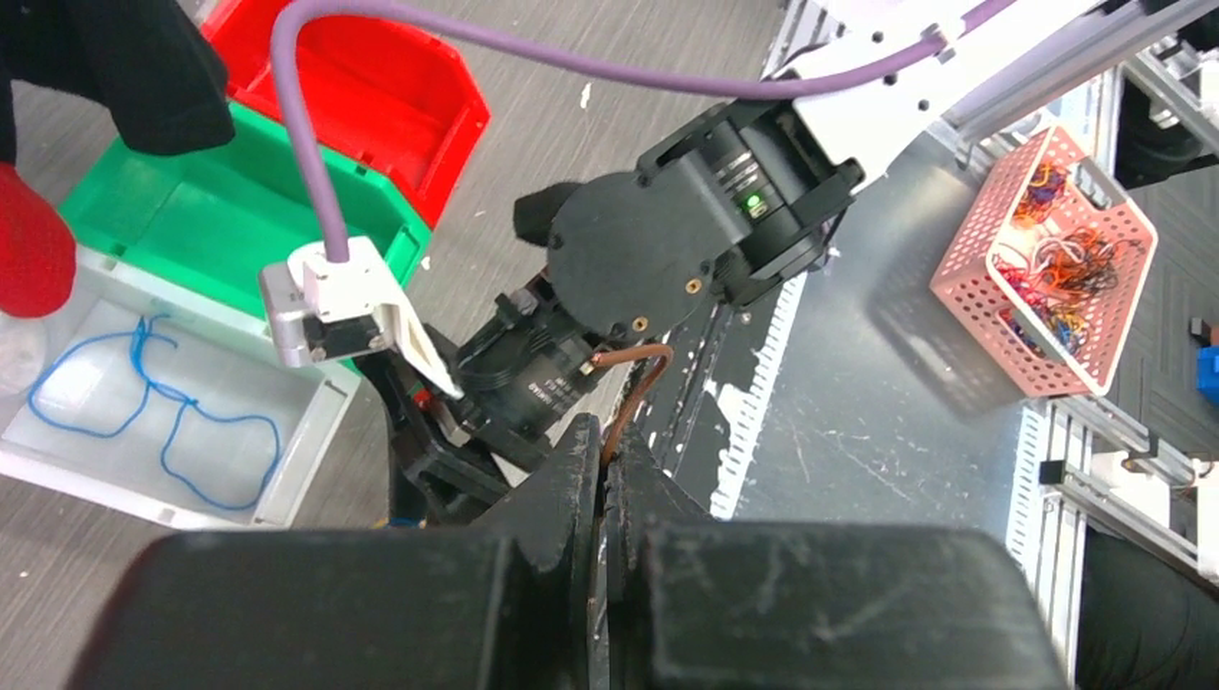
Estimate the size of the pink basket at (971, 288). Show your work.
Actual span ≈ 23.1 cm
Opposite edges: (981, 195), (1123, 343)
Span in the image = √((1123 − 981)² + (343 − 195)²) = 205 px
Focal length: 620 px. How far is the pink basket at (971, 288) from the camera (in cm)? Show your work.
Distance from the camera = focal length × actual span ÷ span in the image = 620 × 23.1 ÷ 205 = 69.9 cm
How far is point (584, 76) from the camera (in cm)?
59.7
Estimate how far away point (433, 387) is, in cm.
25.3
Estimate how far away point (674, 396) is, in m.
0.554
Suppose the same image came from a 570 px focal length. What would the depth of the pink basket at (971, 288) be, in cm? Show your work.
Distance from the camera = focal length × actual span ÷ span in the image = 570 × 23.1 ÷ 205 = 64.2 cm
